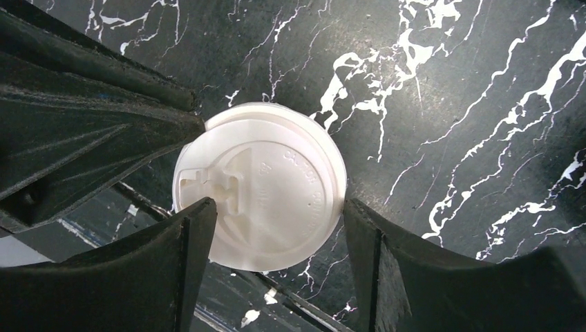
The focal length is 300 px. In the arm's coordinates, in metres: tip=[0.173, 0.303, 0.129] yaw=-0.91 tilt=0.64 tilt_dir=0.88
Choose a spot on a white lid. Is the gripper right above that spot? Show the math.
White lid: at (266, 187)
Going straight down, the gripper lands at: (277, 204)
Offset right in the image ≈ -0.004 m
Offset up in the image ≈ 0.009 m
Image right, in the arm's axes = (cos(yaw), sin(yaw)) = (cos(-0.91), sin(-0.91)) = (0.614, -0.790)
Image up, in the arm's axes = (-sin(yaw), cos(yaw)) = (0.790, 0.614)
Move = offset right * image right + offset up * image up = -0.004 * (0.614, -0.790) + 0.009 * (0.790, 0.614) = (0.005, 0.009) m
New position = tip + move = (0.173, 0.303) + (0.005, 0.009) = (0.178, 0.312) m
Distance to move = sqrt(0.005^2 + 0.009^2) = 0.010 m
Lined up (within 0.02 m)? 0.010 < 0.02, so yes
